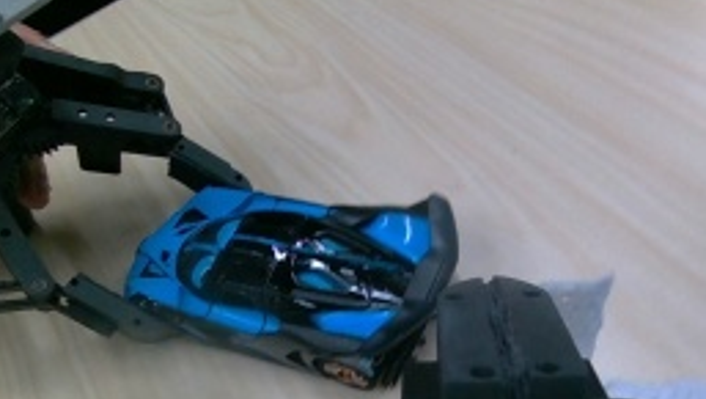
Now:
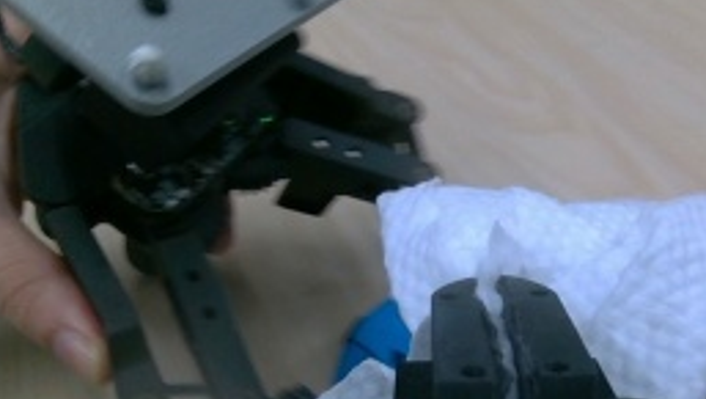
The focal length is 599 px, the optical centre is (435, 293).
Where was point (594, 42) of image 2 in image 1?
[345, 11]
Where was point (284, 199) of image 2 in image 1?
[83, 163]
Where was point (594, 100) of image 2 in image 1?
[339, 57]
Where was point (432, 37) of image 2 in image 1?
[225, 25]
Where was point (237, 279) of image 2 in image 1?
[72, 233]
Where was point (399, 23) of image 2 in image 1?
[201, 17]
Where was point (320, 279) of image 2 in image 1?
[132, 221]
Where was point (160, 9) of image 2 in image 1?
out of view
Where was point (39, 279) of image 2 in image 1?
out of view
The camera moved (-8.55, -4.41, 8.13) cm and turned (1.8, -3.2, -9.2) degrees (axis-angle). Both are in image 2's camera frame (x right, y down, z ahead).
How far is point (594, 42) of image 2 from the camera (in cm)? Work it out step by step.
Same point in image 1: (345, 11)
Lens distortion: small
With the camera's turn undone = (345, 11) rotated by (-1.8, 3.2, 9.2) degrees = (424, 27)
Parallax in x = 424 - 594 = -170 px
Pixels from centre = 424 - 435 = -11 px
Depth = (focal length * move right - pixels from centre * move ahead) / parallax = (599 * (-8.55) - (-11) * 8.13) / (-170) = (-5121.45 - (-89.43)) / (-170) = -5032.02 / (-170) = 29.6 cm
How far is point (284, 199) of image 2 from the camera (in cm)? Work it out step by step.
Same point in image 1: (83, 163)
Lens distortion: small
With the camera's turn undone = (83, 163) rotated by (-1.8, 3.2, 9.2) degrees = (151, 136)
Parallax in x = 151 - 284 = -133 px
Pixels from centre = 151 - 435 = -284 px
Depth = (focal length * move right - pixels from centre * move ahead) / parallax = (599 * (-8.55) - (-284) * 8.13) / (-133) = (-5121.45 - (-2308.92)) / (-133) = -2812.53 / (-133) = 21.1 cm
